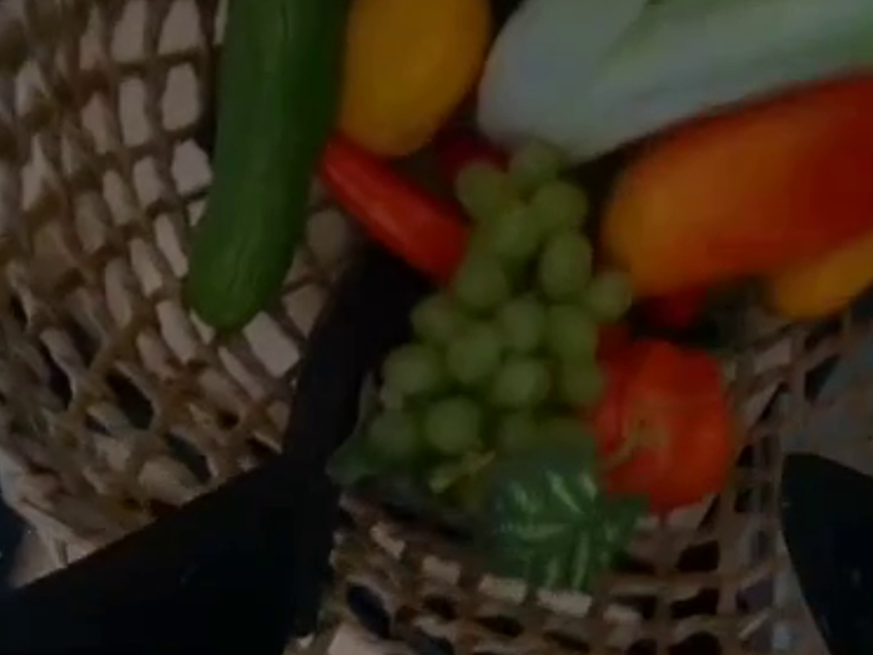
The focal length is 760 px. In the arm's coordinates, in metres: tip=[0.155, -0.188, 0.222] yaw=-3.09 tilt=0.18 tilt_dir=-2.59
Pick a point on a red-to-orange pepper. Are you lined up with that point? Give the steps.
Red-to-orange pepper: at (411, 221)
Where the gripper would land: (438, 287)
Gap right in the picture ≈ -0.009 m
Gap up in the picture ≈ 0.023 m
Picture right, in the arm's axes = (cos(yaw), sin(yaw)) = (cos(-3.09), sin(-3.09)) = (-0.999, -0.052)
Picture up, in the arm's axes = (-sin(yaw), cos(yaw)) = (0.052, -0.999)
Move = gap right × picture right + gap up × picture up = -0.009 × (-0.999, -0.052) + 0.023 × (0.052, -0.999) = (0.010, -0.023) m
New position = tip + move = (0.155, -0.188) + (0.010, -0.023) = (0.165, -0.211) m
Length of the move = √(0.010² + (-0.023)²) = 0.025 m
Lined up (within 0.02 m)? 0.025 ≥ 0.02, so no
